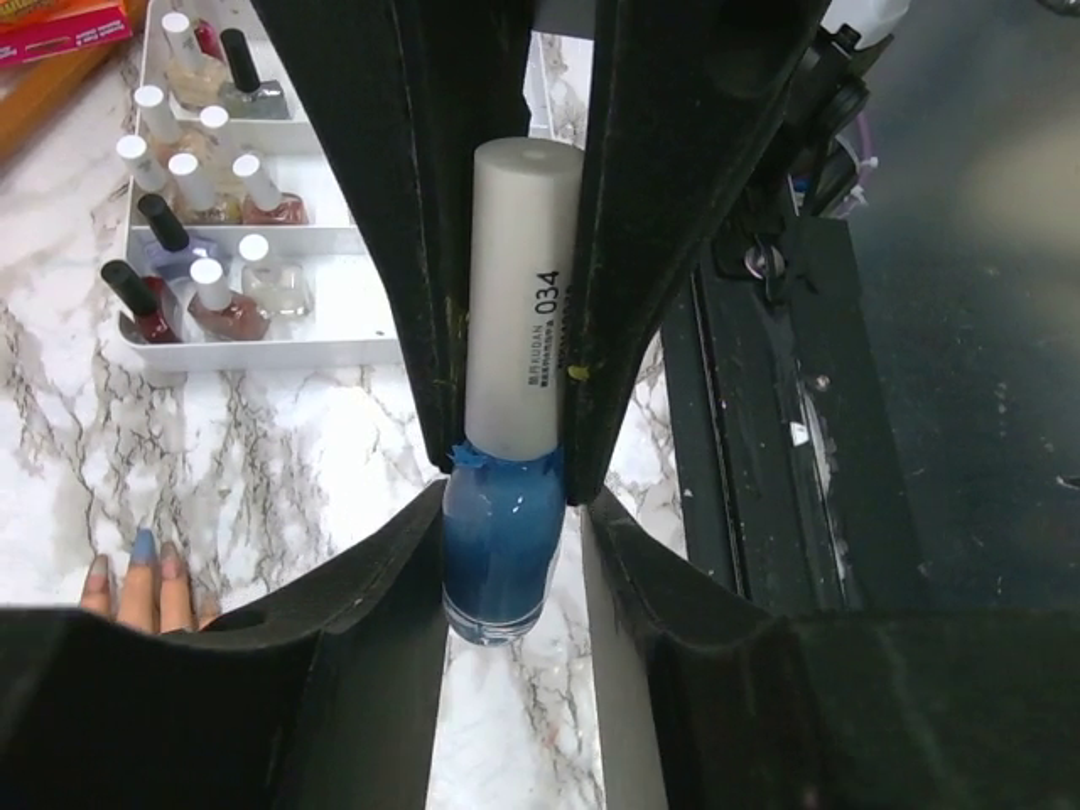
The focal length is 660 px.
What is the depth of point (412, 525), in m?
0.11
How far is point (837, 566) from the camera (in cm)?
42.3
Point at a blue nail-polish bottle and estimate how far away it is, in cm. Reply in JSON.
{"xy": [503, 507], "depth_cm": 10.4}
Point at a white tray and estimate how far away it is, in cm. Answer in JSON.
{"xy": [346, 329], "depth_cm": 42.0}
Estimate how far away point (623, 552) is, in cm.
10.1
